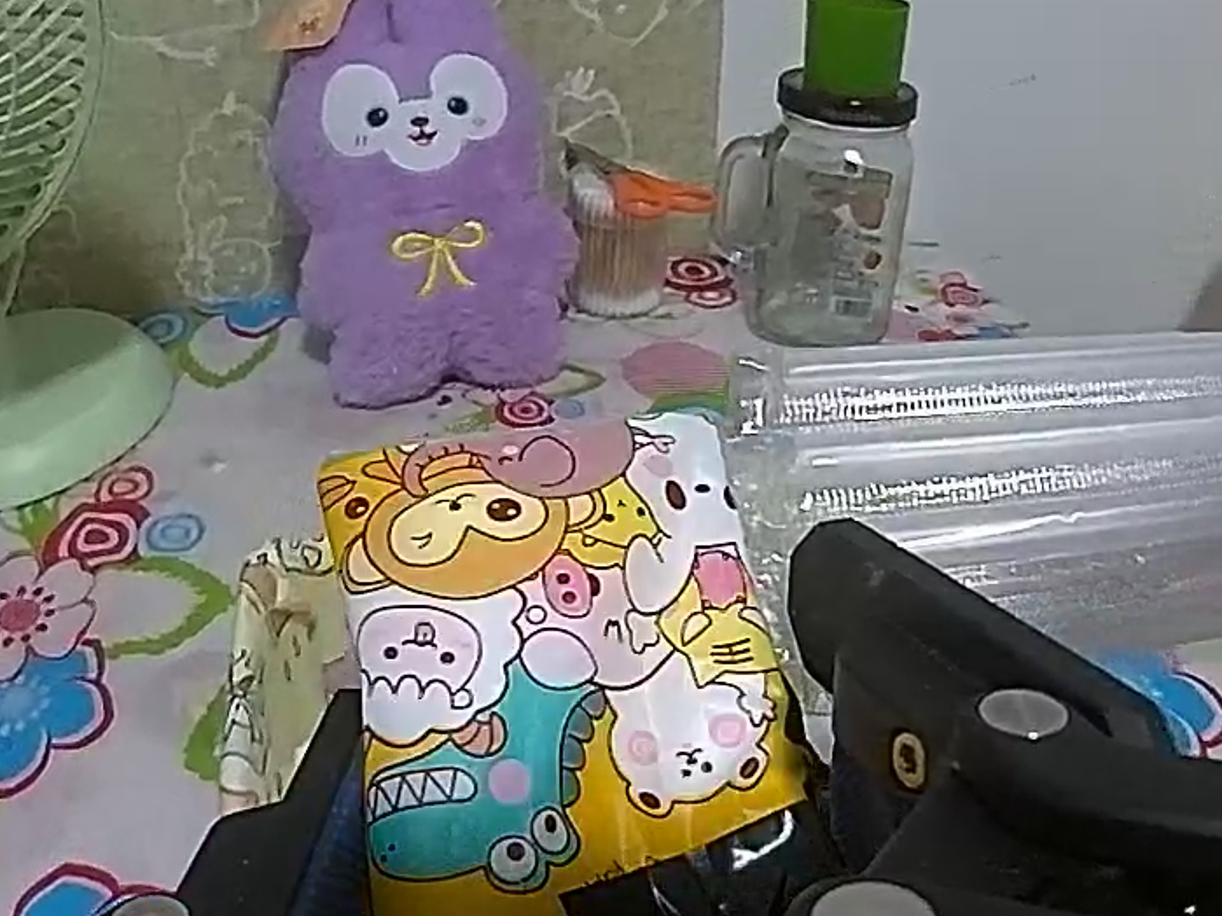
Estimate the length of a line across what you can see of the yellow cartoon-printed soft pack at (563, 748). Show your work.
Physical size ≈ 4.4 cm
Edges: (363, 772), (794, 722)
Size in the image = sqrt((794 - 363)^2 + (772 - 722)^2) = 434 px
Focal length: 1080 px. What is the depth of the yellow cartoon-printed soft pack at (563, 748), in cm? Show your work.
Distance from the camera = focal length * physical size / size in the image = 1080 * 4.4 / 434 = 10.9 cm
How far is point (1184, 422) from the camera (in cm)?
12.7
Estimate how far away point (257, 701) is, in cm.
23.6
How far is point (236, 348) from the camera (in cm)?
56.4
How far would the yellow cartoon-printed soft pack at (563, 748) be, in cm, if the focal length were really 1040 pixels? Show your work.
Distance from the camera = focal length * physical size / size in the image = 1040 * 4.4 / 434 = 10.5 cm
